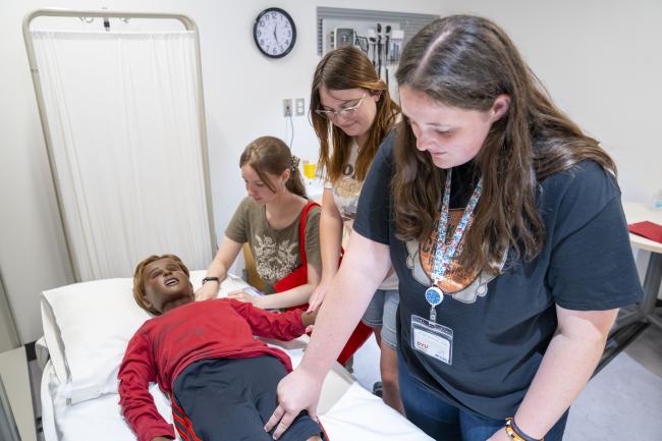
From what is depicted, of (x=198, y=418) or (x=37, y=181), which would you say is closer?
(x=198, y=418)

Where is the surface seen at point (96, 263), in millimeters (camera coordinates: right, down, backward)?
(-1193, 217, -2211)

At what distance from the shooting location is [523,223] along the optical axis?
74cm

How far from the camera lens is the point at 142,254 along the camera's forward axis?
234 cm

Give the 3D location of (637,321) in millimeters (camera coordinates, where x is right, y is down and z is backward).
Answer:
(1931, 636, -2744)

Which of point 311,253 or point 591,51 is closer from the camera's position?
point 311,253

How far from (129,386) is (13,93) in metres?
1.71

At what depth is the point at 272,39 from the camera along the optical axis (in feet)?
9.62

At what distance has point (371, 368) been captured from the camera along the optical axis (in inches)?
94.3

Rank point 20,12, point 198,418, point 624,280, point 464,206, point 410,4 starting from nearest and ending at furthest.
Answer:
point 624,280 → point 464,206 → point 198,418 → point 20,12 → point 410,4

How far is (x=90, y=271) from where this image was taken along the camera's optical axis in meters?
2.21

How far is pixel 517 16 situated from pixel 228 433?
137 inches

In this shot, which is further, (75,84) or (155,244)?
(155,244)

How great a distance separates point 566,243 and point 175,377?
1.21 m

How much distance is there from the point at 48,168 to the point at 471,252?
7.85ft

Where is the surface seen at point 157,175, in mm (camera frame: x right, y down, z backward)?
(-917, -237, -2297)

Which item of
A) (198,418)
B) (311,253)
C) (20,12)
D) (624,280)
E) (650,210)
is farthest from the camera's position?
(650,210)

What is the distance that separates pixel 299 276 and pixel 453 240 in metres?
1.11

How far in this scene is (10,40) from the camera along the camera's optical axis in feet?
7.01

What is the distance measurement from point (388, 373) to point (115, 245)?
5.09 ft

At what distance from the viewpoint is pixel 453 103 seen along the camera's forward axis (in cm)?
67

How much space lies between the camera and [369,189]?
0.98m

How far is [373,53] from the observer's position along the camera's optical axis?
344 centimetres
